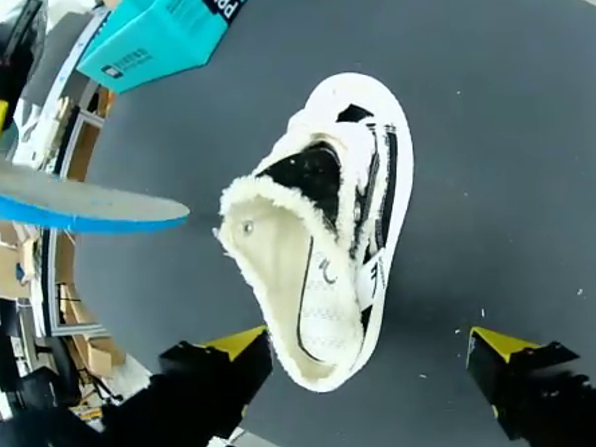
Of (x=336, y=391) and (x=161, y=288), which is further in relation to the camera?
(x=161, y=288)

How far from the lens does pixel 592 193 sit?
0.479 ft

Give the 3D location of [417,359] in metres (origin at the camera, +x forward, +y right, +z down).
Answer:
(0.201, 0.094, 0.116)

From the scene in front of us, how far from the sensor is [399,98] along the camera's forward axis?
240mm

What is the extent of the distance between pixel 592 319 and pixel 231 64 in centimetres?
52.3

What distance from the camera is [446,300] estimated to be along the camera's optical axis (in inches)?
7.80

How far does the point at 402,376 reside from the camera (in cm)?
20.4

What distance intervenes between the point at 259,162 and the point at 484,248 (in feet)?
0.770

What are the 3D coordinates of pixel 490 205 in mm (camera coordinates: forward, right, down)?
(192, 157, -15)

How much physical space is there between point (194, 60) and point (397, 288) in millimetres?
425

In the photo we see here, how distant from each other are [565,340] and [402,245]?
179 mm

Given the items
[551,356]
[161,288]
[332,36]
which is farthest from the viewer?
[161,288]

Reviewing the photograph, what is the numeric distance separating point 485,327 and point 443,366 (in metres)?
0.048

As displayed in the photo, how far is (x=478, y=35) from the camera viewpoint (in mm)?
213

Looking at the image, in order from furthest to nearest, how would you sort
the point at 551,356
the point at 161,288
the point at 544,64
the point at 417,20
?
the point at 161,288 → the point at 417,20 → the point at 544,64 → the point at 551,356

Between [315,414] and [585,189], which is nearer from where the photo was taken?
[585,189]

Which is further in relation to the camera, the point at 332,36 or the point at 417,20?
the point at 332,36

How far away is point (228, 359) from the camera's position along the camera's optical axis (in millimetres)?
78

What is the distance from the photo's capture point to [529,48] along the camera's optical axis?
185 mm

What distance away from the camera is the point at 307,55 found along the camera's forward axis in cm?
29.7

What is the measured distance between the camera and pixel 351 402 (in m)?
0.219

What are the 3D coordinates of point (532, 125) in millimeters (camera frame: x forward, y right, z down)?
(180, 209, -95)

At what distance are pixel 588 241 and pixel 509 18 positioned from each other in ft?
0.916
